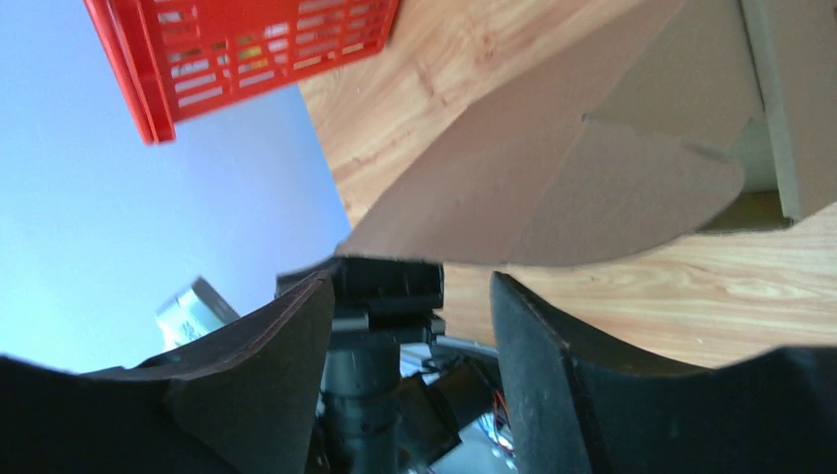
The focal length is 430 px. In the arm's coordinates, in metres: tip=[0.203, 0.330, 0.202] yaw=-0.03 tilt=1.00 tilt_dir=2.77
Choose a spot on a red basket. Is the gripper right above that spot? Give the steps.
Red basket: pixel (201, 53)
Spot straight below the gripper: (685, 157)
Gap right in the image ≈ -0.258 m
Gap up in the image ≈ 0.039 m
Image right, in the arm's axes = (cos(yaw), sin(yaw)) = (cos(-0.03), sin(-0.03)) = (1.000, -0.030)
Image up, in the arm's axes = (-sin(yaw), cos(yaw)) = (0.030, 1.000)
Move = gap right × image right + gap up × image up = -0.258 × (1.000, -0.030) + 0.039 × (0.030, 1.000) = (-0.257, 0.047) m
Goal = tip + move = (0.203, 0.330) + (-0.257, 0.047) = (-0.054, 0.377) m
Distance to move = √((-0.257)² + 0.047²) = 0.261 m
Lined up (within 0.02 m)? 0.261 ≥ 0.02, so no
